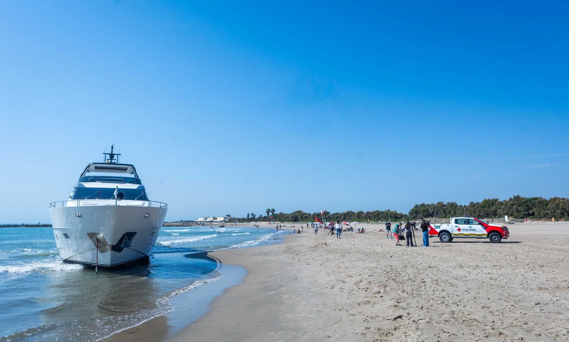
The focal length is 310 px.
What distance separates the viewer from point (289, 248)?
84.2 feet

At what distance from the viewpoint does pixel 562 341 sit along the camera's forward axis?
4348mm

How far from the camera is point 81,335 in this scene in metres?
7.01

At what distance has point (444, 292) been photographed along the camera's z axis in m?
7.38

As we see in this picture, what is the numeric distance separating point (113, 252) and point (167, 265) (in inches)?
146

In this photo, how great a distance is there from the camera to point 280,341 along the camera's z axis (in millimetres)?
5543

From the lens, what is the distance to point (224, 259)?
68.7 ft

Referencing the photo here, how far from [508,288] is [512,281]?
1.01 metres

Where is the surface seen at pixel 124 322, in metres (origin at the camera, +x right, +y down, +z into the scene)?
(-4.01, 3.82, 7.79)

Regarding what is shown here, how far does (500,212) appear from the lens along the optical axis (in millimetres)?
70062

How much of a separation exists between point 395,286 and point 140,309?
24.0 ft

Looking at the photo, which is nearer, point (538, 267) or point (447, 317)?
point (447, 317)

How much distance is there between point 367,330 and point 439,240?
75.2 feet

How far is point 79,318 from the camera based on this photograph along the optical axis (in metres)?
8.32

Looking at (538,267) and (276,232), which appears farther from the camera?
(276,232)

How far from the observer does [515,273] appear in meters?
9.62

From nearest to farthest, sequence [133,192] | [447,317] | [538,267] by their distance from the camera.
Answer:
[447,317] → [538,267] → [133,192]

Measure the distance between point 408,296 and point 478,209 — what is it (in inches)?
3270

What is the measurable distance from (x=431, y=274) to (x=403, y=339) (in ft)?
18.7

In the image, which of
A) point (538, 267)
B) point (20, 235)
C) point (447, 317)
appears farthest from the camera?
point (20, 235)

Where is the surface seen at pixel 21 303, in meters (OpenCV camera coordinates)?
(-8.64, 4.35, 10.19)

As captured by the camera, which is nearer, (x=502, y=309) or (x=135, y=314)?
(x=502, y=309)

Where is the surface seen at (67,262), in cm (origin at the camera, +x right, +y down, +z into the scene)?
(-1248, 522, 1778)
